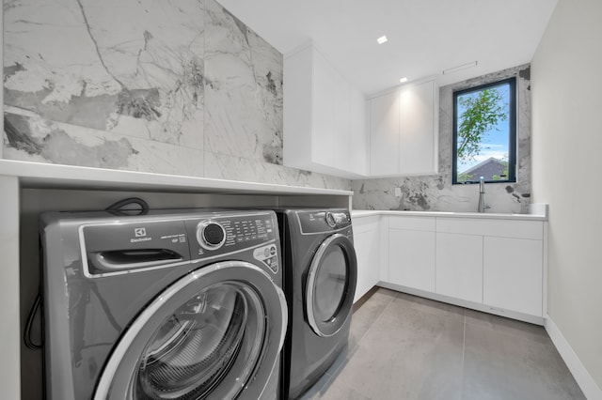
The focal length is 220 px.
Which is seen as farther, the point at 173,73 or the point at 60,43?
the point at 173,73

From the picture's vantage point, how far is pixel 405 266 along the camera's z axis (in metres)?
2.27

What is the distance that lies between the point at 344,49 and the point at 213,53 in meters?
1.18

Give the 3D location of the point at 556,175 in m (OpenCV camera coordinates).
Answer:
(1.74, -0.17, 1.53)

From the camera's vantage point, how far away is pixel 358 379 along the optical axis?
1.22 meters

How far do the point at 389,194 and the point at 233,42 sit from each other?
7.94 ft

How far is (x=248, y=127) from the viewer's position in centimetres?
184

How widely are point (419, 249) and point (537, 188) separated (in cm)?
110

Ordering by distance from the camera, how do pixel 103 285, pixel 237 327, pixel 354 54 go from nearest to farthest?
pixel 103 285, pixel 237 327, pixel 354 54

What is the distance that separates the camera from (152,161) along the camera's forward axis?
130cm

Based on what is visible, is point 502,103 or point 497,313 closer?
point 497,313

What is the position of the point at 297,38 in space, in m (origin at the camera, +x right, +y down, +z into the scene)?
(-0.03, -1.41, 1.96)

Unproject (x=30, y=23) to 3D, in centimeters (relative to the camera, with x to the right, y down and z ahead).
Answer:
(-115, -75, 95)

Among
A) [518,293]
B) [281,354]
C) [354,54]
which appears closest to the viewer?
[281,354]

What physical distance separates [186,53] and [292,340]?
1.79 metres

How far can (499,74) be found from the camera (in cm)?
243

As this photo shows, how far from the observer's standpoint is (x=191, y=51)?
4.92ft

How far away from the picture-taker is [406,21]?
1.75 m

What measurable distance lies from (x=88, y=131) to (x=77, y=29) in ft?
1.57

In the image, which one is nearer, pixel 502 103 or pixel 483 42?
pixel 483 42

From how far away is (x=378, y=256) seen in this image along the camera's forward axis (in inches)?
94.2

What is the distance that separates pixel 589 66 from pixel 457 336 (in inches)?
68.6

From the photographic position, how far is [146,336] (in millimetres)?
505
